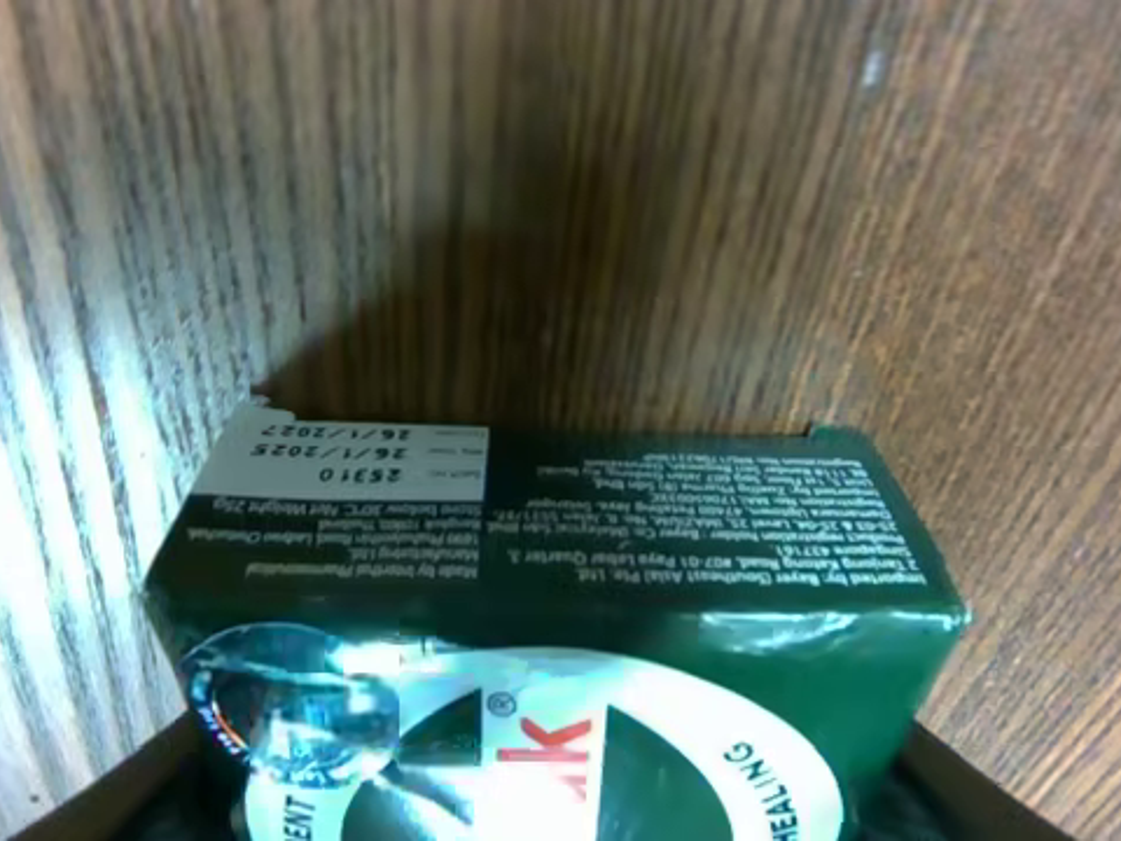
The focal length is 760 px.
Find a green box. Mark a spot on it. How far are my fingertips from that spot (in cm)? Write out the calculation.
Where the fingertips would meet: at (542, 691), depth ≈ 9.5 cm
Green box: at (659, 606), depth ≈ 5.8 cm
Forward = object depth − fingertip depth = 5.8 − 9.5 = -3.7 cm
Right of the fingertips ≈ 0.9 cm
Down from the fingertips ≈ -2.0 cm
Total distance = √(forward² + right² + down²) = √((-3.7)² + 0.9² + (-2.0)²) = 4.3 cm
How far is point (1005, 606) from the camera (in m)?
0.091
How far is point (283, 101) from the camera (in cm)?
5.9
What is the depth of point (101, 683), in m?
0.099
